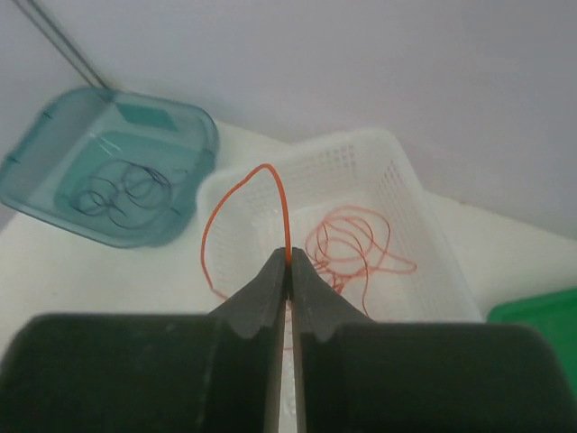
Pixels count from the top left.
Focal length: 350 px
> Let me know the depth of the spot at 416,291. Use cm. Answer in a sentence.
The depth of the spot at 416,291 is 44.1 cm.
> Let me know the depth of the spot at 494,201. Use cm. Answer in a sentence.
The depth of the spot at 494,201 is 47.9 cm.
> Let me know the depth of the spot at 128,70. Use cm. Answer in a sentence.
The depth of the spot at 128,70 is 65.6 cm.
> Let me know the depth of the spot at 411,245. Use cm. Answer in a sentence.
The depth of the spot at 411,245 is 43.9 cm.
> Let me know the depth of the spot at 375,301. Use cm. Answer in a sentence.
The depth of the spot at 375,301 is 45.4 cm.
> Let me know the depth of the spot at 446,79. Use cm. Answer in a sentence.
The depth of the spot at 446,79 is 36.1 cm.
